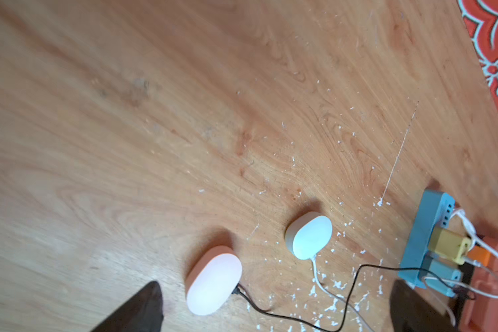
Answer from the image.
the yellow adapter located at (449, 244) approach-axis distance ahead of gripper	20.1 centimeters.
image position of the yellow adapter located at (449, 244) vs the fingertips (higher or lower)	Higher.
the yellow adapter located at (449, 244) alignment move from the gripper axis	27.7 centimeters right, 17.7 centimeters down.
